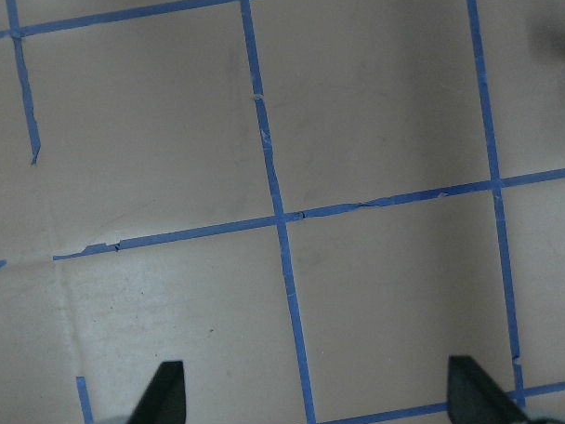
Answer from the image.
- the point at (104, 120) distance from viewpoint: 0.460 m
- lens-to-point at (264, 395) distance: 0.486 m
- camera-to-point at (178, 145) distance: 0.463 m
